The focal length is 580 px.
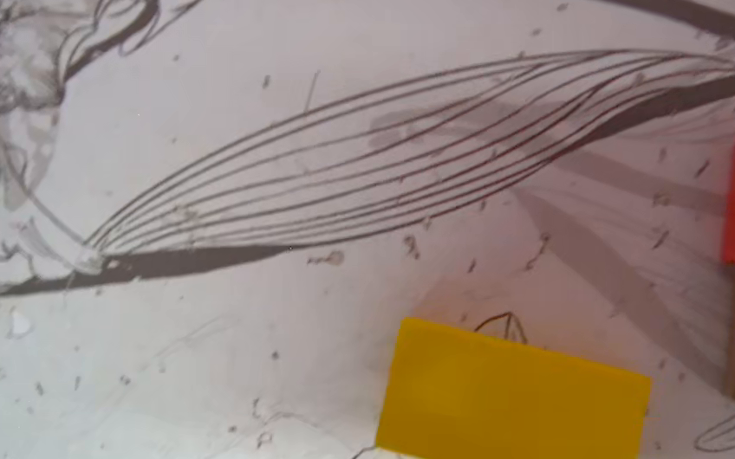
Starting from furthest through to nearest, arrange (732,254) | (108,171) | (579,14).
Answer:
(108,171)
(579,14)
(732,254)

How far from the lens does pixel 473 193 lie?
0.15m

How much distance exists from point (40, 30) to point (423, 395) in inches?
5.64

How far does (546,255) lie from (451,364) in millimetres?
38

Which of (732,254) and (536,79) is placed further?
(536,79)

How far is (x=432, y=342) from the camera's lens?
13.6 centimetres

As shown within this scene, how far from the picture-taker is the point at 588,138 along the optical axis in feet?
0.49

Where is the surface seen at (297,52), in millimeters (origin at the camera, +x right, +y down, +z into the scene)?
(-18, -44, 167)

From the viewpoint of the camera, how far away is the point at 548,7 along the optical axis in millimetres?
155

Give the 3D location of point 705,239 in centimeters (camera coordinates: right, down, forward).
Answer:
(8.7, 0.2, 14.1)

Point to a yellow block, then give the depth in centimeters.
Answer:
(513, 412), 13.0 centimeters

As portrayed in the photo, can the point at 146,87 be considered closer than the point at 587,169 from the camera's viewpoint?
No

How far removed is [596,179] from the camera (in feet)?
0.49

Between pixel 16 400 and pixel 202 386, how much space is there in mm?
53

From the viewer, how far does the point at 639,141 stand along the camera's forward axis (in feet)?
0.48

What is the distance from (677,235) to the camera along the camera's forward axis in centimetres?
14.3

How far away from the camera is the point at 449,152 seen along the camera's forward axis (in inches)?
6.15

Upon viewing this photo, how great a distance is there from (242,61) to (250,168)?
2.8 centimetres
